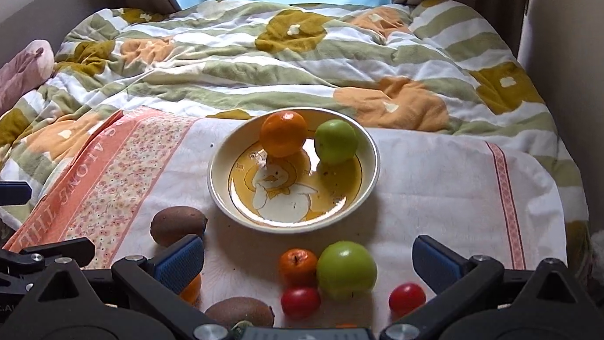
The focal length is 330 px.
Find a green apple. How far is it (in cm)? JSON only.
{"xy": [345, 270], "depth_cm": 26.2}
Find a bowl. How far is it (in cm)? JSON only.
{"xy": [292, 194], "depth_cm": 37.5}
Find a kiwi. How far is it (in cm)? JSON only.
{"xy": [175, 222], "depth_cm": 32.3}
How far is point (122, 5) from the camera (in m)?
1.442
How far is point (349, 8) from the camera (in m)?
1.245
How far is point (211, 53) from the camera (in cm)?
103.3
